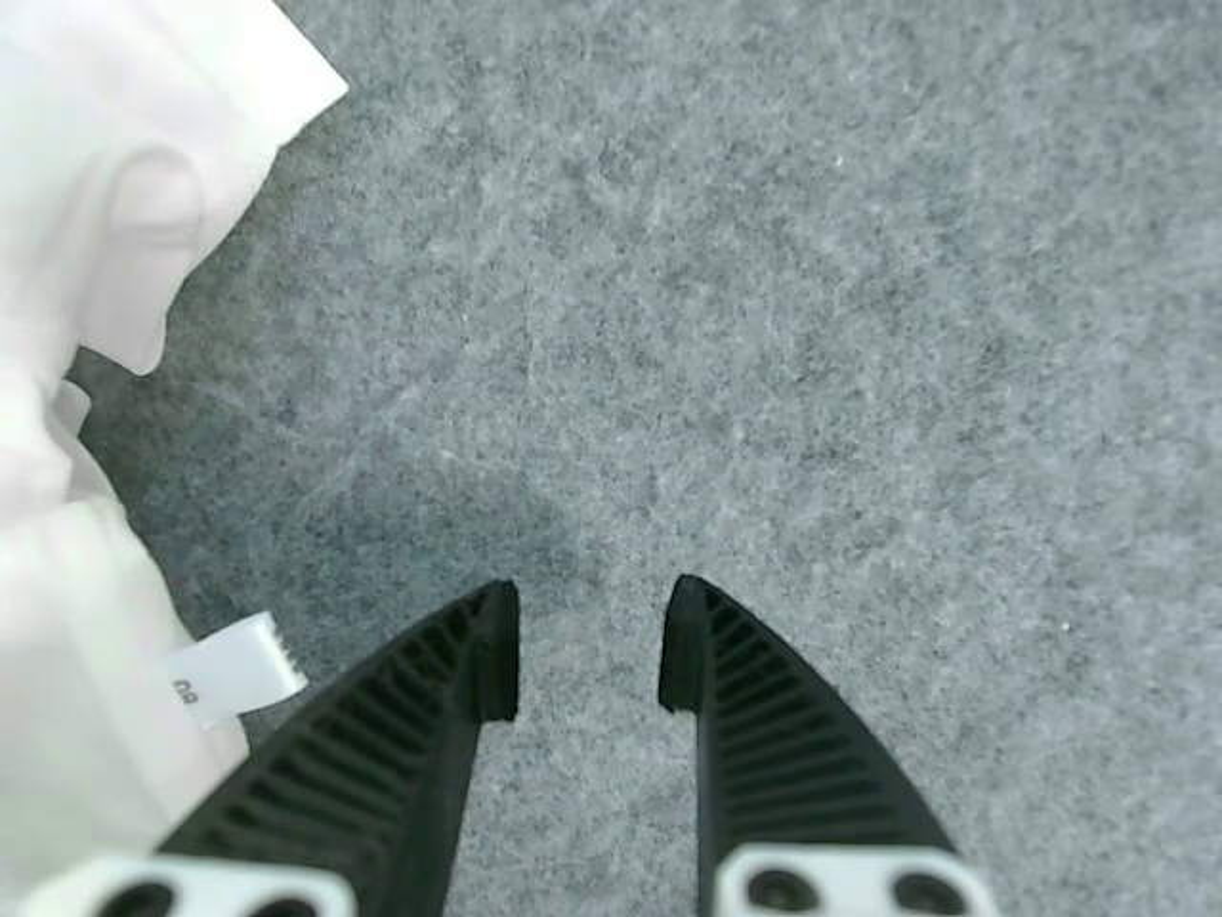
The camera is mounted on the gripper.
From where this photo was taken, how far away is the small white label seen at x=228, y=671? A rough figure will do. It's about 5 in away.
